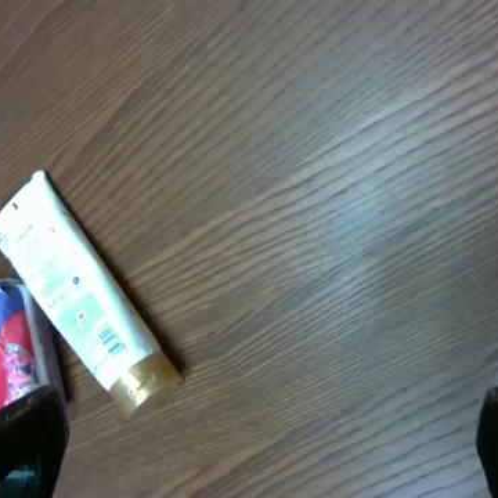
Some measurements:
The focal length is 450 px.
(1) Operator question: is the tube seen at [35, 233] on the right of the gripper? Yes or no?
Solution: No
(2) How far is the tube seen at [35, 233] from where the picture was taken, in m?
Solution: 0.365
